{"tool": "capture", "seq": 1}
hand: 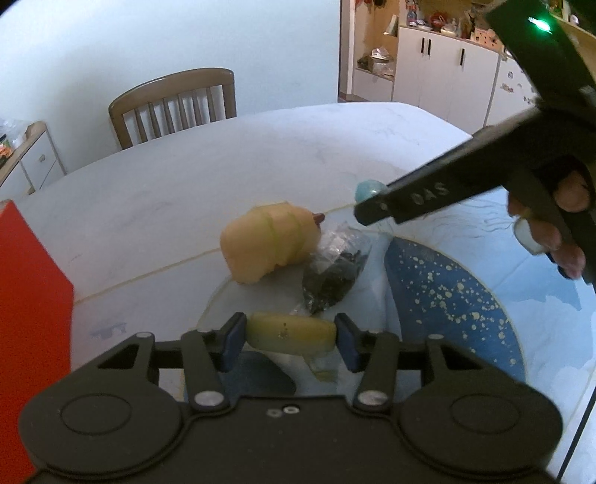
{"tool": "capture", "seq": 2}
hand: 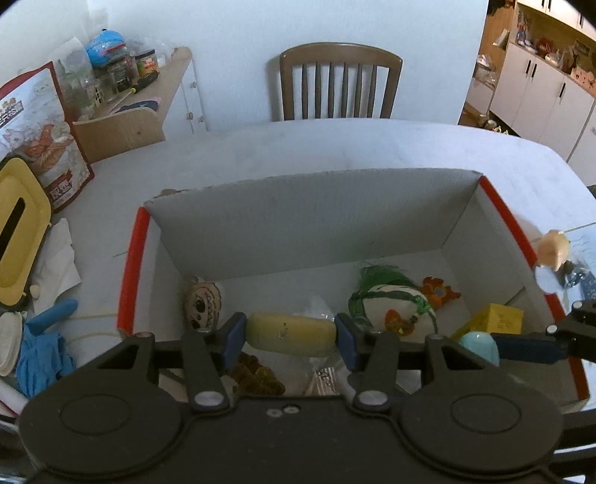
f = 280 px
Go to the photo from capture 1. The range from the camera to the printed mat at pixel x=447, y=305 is 18.5 centimetres.
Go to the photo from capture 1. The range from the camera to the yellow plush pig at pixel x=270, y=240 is 17.7 centimetres.
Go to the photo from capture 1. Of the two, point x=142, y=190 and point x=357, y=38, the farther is point x=357, y=38.
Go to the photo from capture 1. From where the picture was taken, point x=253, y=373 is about 15.7 centimetres away.
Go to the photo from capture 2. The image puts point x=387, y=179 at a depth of 19.3 centimetres.
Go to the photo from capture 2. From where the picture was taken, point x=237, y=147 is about 38.8 centimetres away.
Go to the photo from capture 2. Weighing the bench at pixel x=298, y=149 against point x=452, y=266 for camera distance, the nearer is point x=452, y=266.
